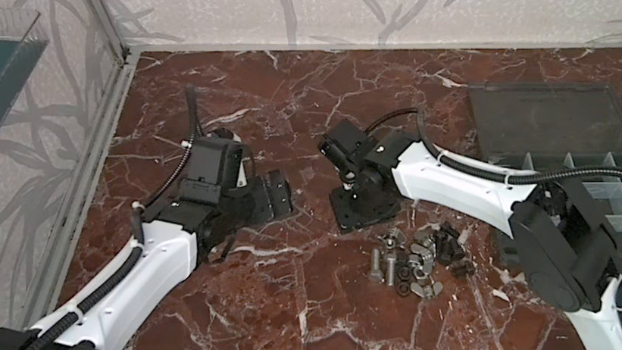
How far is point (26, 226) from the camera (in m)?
0.950
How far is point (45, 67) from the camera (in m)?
1.014
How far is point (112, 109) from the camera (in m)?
1.161
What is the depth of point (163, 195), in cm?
67.8
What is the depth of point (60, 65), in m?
1.062
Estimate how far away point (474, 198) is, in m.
0.611
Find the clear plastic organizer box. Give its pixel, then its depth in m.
(537, 129), 1.104 m
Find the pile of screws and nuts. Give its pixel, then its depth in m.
(415, 264), 0.912 m
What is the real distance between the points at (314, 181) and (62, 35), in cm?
56.1
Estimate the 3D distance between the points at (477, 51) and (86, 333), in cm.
96.9
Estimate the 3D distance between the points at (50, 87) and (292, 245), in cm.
53.8
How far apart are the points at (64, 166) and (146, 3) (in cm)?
36.9
